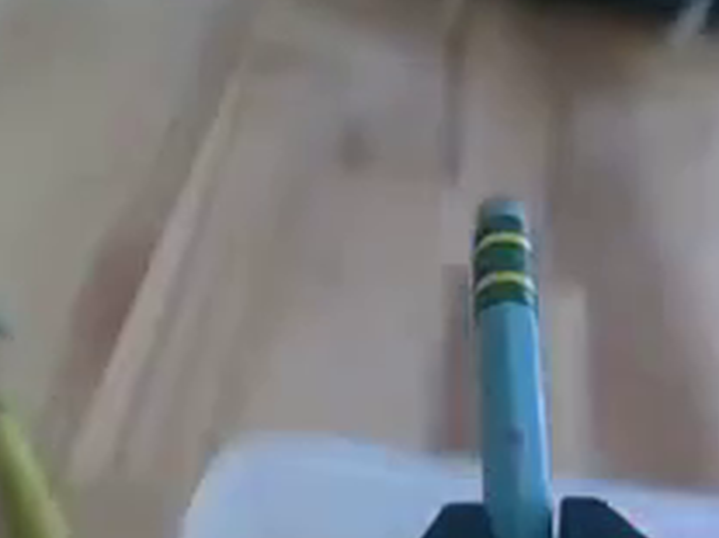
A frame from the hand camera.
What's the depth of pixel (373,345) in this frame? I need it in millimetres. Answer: 317
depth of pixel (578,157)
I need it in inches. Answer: 16.2
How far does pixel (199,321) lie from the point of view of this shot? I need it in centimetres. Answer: 31.4
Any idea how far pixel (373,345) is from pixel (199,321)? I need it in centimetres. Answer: 4.9
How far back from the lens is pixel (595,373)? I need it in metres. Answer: 0.326
